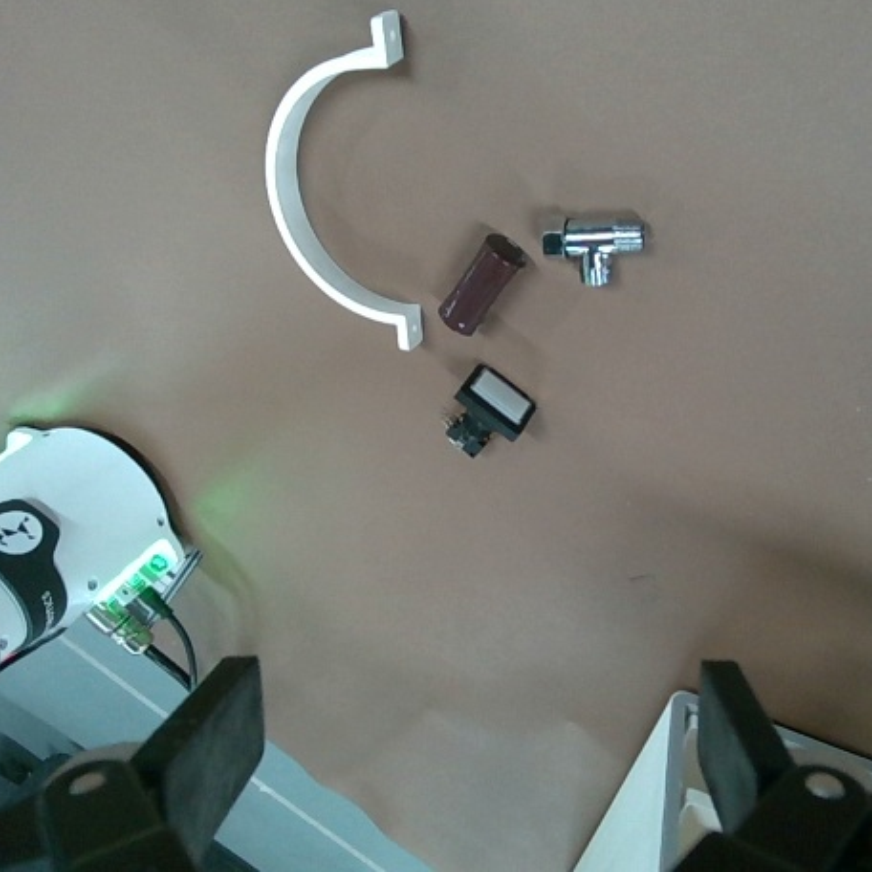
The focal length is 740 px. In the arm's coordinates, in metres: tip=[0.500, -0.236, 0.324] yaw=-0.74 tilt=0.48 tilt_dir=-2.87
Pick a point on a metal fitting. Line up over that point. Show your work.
Metal fitting: at (589, 241)
Where the gripper would land: (651, 273)
Gap right in the image ≈ -0.034 m
Gap up in the image ≈ 0.021 m
Image right, in the arm's axes = (cos(yaw), sin(yaw)) = (cos(-0.74), sin(-0.74)) = (0.738, -0.674)
Image up, in the arm's axes = (-sin(yaw), cos(yaw)) = (0.674, 0.738)
Move = gap right × image right + gap up × image up = -0.034 × (0.738, -0.674) + 0.021 × (0.674, 0.738) = (-0.011, 0.038) m
New position = tip + move = (0.500, -0.236) + (-0.011, 0.038) = (0.489, -0.198) m
Distance to move = √((-0.011)² + 0.038²) = 0.040 m
Lined up before moving (within 0.02 m)? 0.040 ≥ 0.02, so no
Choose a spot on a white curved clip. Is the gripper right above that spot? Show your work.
White curved clip: at (387, 50)
Where the gripper would land: (651, 273)
Gap right in the image ≈ -0.149 m
Gap up in the image ≈ 0.124 m
Image right, in the arm's axes = (cos(yaw), sin(yaw)) = (cos(-0.74), sin(-0.74)) = (0.738, -0.674)
Image up, in the arm's axes = (-sin(yaw), cos(yaw)) = (0.674, 0.738)
Move = gap right × image right + gap up × image up = -0.149 × (0.738, -0.674) + 0.124 × (0.674, 0.738) = (-0.026, 0.192) m
New position = tip + move = (0.500, -0.236) + (-0.026, 0.192) = (0.474, -0.044) m
Distance to move = √((-0.026)² + 0.192²) = 0.194 m
Lined up (within 0.02 m)? 0.194 ≥ 0.02, so no
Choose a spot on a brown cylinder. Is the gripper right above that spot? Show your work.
Brown cylinder: at (496, 261)
Where the gripper would land: (651, 273)
Gap right in the image ≈ -0.090 m
Gap up in the image ≈ 0.008 m
Image right, in the arm's axes = (cos(yaw), sin(yaw)) = (cos(-0.74), sin(-0.74)) = (0.738, -0.674)
Image up, in the arm's axes = (-sin(yaw), cos(yaw)) = (0.674, 0.738)
Move = gap right × image right + gap up × image up = -0.090 × (0.738, -0.674) + 0.008 × (0.674, 0.738) = (-0.061, 0.067) m
New position = tip + move = (0.500, -0.236) + (-0.061, 0.067) = (0.439, -0.169) m
Distance to move = √((-0.061)² + 0.067²) = 0.091 m
Lined up (within 0.02 m)? 0.091 ≥ 0.02, so no
